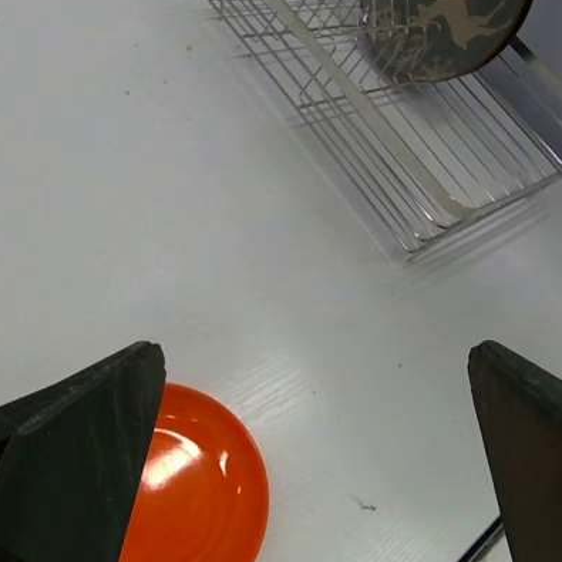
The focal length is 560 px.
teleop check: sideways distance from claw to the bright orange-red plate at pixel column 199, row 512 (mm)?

left by 84 mm

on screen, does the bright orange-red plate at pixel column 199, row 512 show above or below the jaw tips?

below

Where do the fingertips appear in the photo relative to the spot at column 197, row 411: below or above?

above

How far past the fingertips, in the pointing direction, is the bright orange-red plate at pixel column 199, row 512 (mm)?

30 mm

